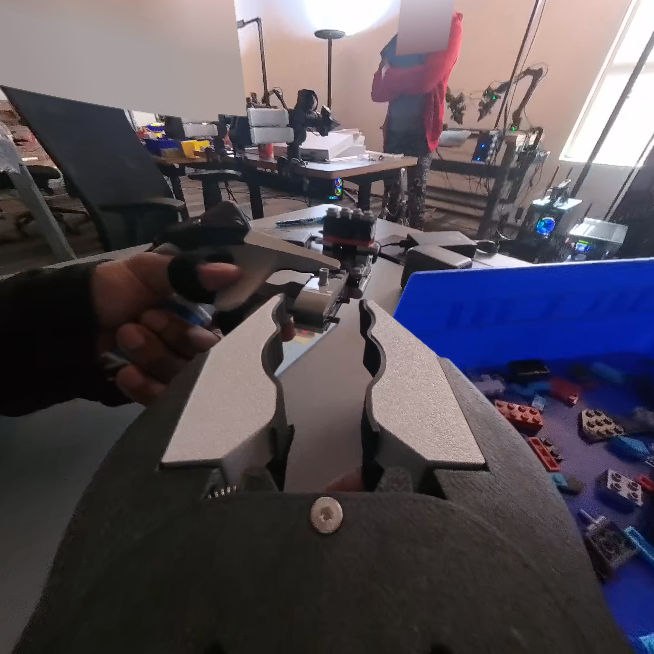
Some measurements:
<question>Give the 3D distance separating the spot at <576, 20> and the spot at <259, 83>.</question>
<answer>3.67 m</answer>
<question>How much distance separates the camera from the spot at <259, 83>?</question>
<answer>4.03 m</answer>
<question>From the camera's point of view, is the spot at <381, 94> or the spot at <653, 229> farther away?</question>
<answer>the spot at <381, 94></answer>
<question>Estimate depth: the spot at <434, 329>.</question>
<answer>0.24 m</answer>
<question>How far is the spot at <284, 382> from the spot at <381, 94>?</question>
<answer>2.45 m</answer>
<question>Kindly provide the distance between the spot at <653, 229> and the spot at <219, 320>.</question>
<answer>2.28 m</answer>
<question>does the camera sit more than 0.083 m from the spot at <219, 320>
(Y/N)</question>
<answer>Y</answer>
